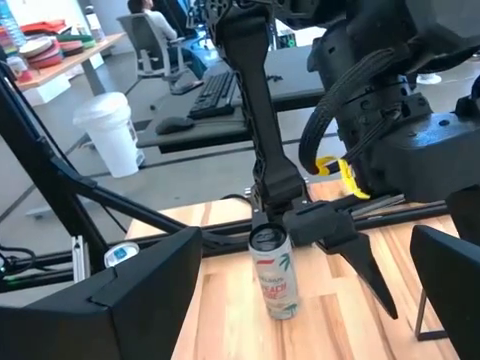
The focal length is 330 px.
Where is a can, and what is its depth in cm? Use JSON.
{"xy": [269, 240], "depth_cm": 43.4}
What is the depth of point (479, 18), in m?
0.149
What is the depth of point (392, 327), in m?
0.466
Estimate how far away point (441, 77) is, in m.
3.529
